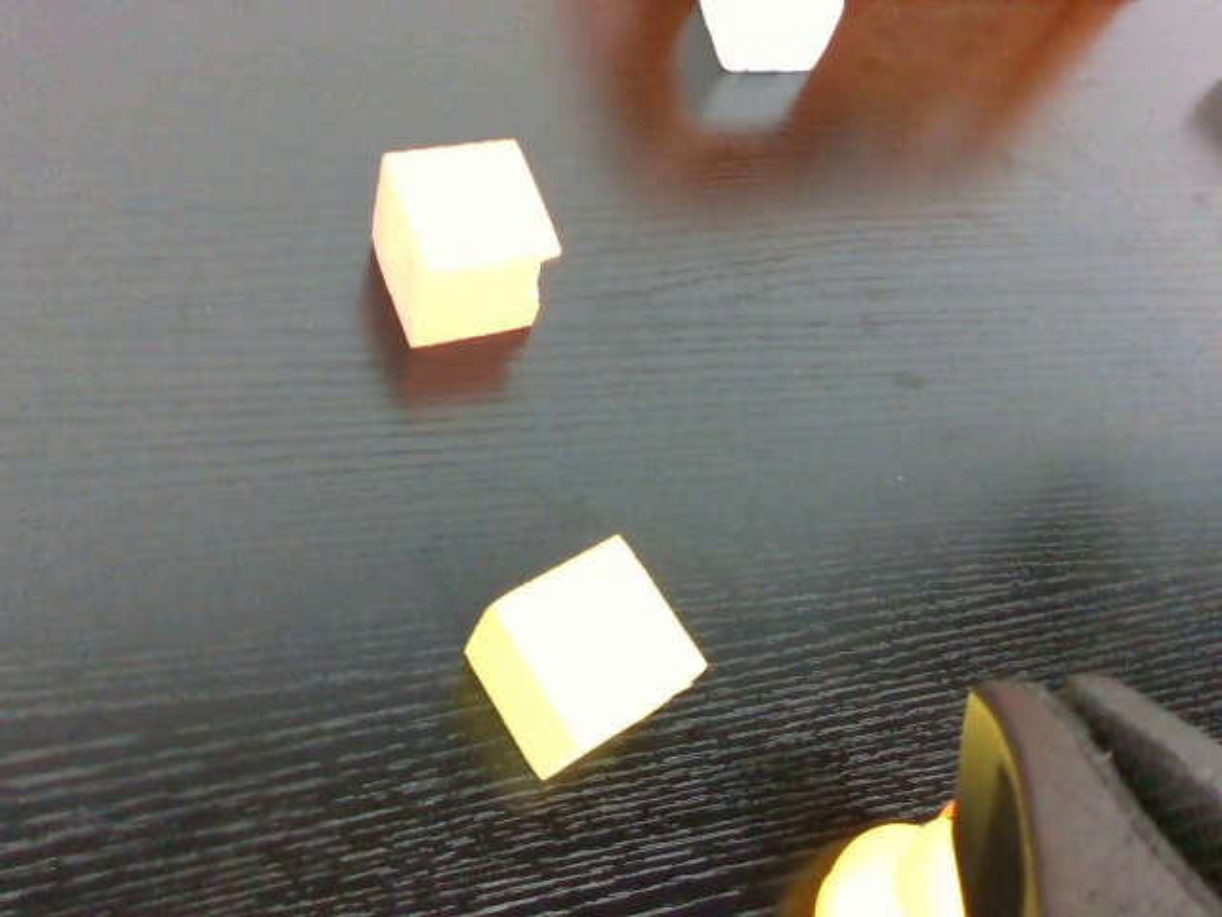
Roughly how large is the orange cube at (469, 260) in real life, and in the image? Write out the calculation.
Physical size ≈ 5.1 cm
Endpoints: (448, 145), (483, 335)
Size in pixels = sqrt((483 - 448)^2 + (335 - 145)^2) = 193 px
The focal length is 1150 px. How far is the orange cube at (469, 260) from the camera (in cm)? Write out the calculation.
Distance from the camera = focal length * physical size / size in pixels = 1150 * 5.1 / 193 = 30.4 cm
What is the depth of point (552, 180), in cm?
36.0
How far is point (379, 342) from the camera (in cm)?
31.6
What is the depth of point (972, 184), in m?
0.412
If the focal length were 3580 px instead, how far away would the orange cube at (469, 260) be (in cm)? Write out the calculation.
Distance from the camera = focal length * physical size / size in pixels = 3580 * 5.1 / 193 = 94.6 cm
